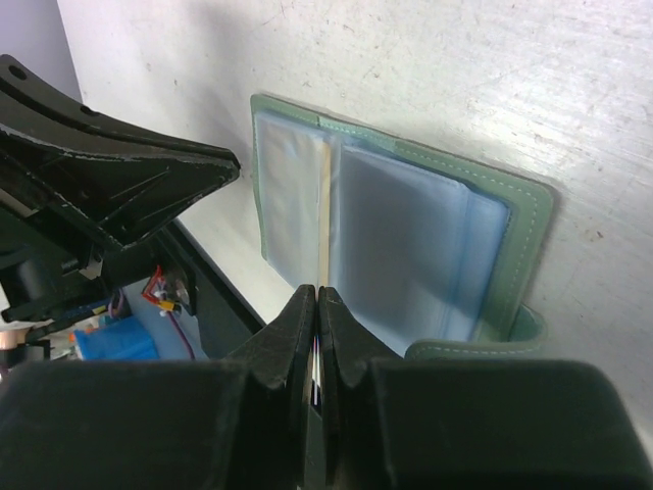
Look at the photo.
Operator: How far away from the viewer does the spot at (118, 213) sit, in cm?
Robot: approx. 22.2 centimeters
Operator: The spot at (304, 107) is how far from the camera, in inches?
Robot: approx. 7.4 inches
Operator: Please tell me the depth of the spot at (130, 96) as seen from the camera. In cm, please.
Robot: approx. 38.9 centimeters
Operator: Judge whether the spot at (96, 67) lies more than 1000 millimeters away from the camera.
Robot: no
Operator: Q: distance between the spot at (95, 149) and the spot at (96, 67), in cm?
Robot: approx. 33.3 centimeters
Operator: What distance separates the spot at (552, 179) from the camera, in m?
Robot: approx. 0.113 meters
